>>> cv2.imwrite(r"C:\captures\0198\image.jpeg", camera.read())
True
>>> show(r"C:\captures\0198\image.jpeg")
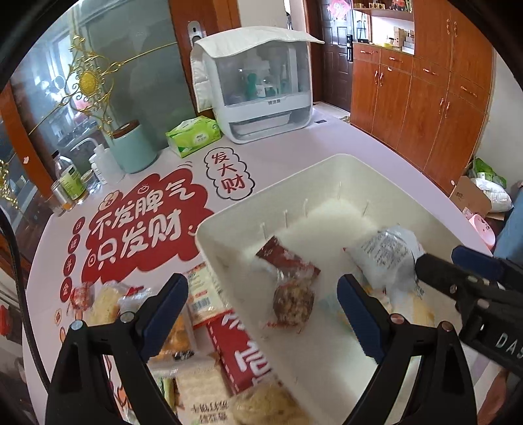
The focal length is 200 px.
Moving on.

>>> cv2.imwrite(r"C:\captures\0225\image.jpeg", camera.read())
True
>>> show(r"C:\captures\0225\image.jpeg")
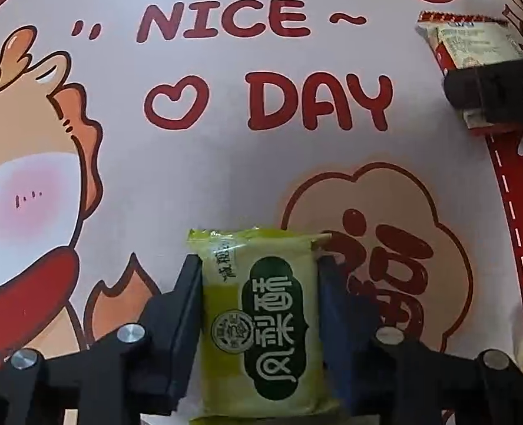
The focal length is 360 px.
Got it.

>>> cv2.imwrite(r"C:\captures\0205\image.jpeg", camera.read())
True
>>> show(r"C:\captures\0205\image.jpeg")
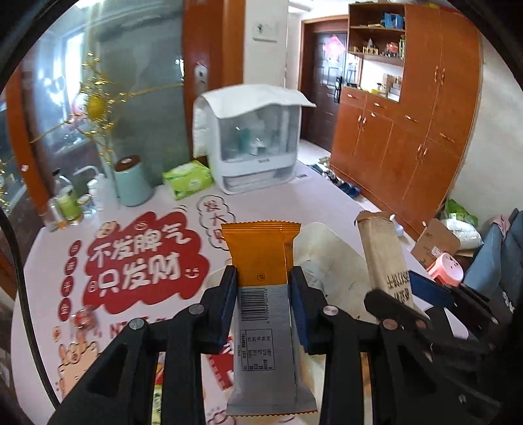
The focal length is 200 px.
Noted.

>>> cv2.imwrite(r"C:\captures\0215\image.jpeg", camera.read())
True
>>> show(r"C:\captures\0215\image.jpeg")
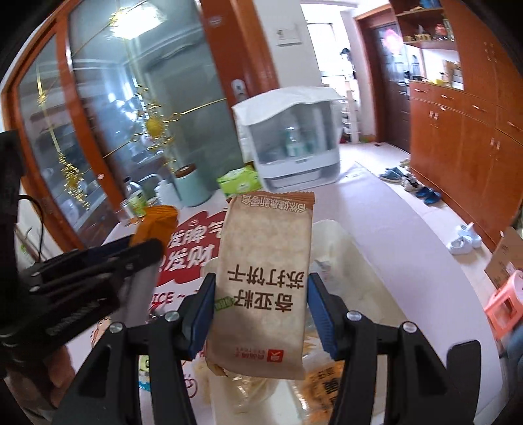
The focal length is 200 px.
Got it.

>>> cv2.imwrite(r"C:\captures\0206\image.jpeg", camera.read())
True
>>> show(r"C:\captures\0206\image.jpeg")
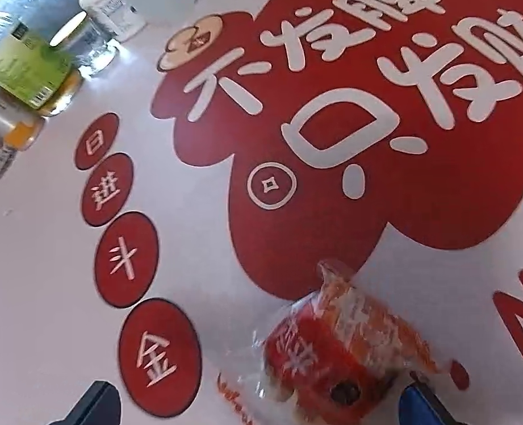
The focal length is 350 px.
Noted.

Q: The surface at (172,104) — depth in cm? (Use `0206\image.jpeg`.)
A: I'd estimate 25.2 centimeters.
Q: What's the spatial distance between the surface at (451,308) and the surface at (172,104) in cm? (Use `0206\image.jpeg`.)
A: It's about 22.7 centimeters.
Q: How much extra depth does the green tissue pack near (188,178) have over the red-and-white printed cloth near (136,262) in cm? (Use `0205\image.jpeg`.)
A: Around 16.3 centimeters deeper.
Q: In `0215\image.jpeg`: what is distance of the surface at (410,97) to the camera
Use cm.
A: 123.5 centimeters.
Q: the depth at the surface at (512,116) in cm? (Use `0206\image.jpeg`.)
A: About 14.7 centimeters.
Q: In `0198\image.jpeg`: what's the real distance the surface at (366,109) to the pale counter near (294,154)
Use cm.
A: roughly 182.5 centimeters
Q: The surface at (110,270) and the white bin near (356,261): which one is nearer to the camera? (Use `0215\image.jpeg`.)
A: It looks like the surface at (110,270) is nearer.
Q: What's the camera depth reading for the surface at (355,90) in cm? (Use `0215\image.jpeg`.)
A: 234.6 centimeters, roughly.
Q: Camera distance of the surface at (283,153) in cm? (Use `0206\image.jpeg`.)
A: I'd estimate 18.8 centimeters.
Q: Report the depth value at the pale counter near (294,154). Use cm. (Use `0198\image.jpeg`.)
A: Looks like 44.1 centimeters.
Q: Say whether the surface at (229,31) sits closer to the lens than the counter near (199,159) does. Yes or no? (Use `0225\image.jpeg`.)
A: no
